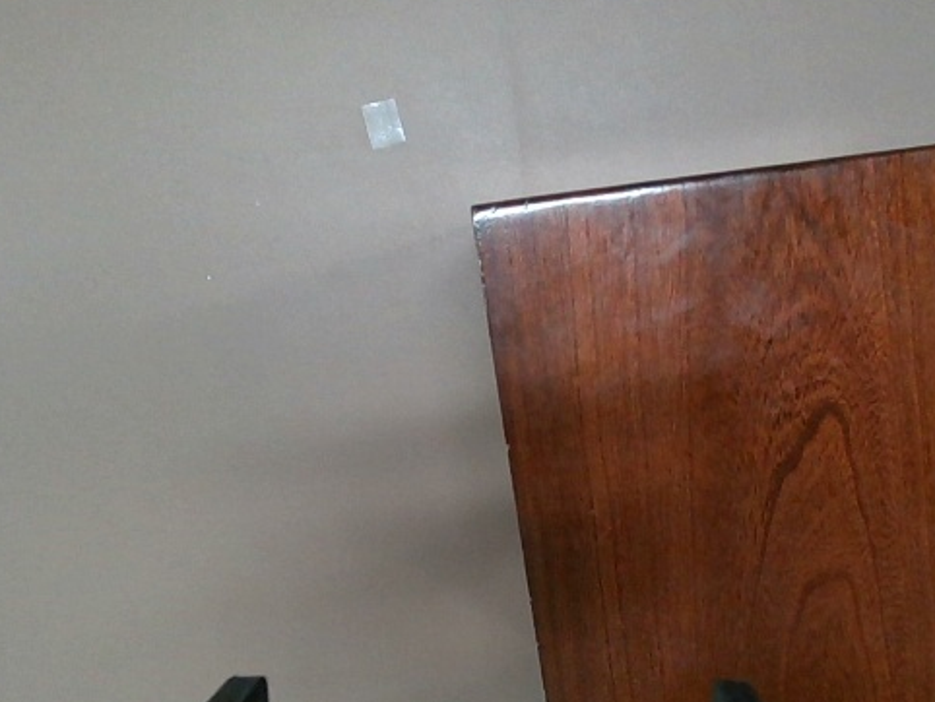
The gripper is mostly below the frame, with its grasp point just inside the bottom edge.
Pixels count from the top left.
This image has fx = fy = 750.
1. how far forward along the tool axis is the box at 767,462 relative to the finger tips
20.6 centimetres
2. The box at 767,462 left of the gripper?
no
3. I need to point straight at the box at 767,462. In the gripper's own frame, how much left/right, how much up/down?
12.1 centimetres right, 2.0 centimetres up
